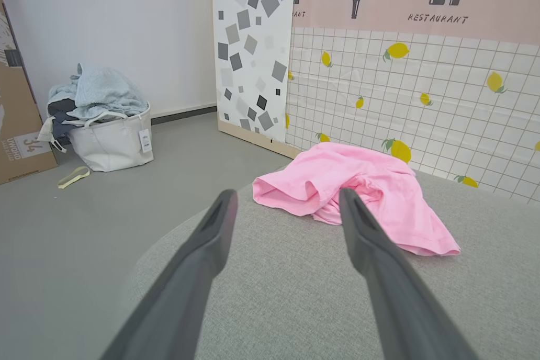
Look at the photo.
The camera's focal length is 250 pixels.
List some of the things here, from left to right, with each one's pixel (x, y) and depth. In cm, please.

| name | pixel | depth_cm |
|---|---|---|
| dark blue garment | [59, 129] | 108.6 |
| beige strap | [81, 172] | 124.6 |
| light blue garment | [95, 91] | 106.5 |
| white fabric basket | [113, 145] | 116.6 |
| white patterned panel | [251, 37] | 122.6 |
| pink cloth | [311, 184] | 33.3 |

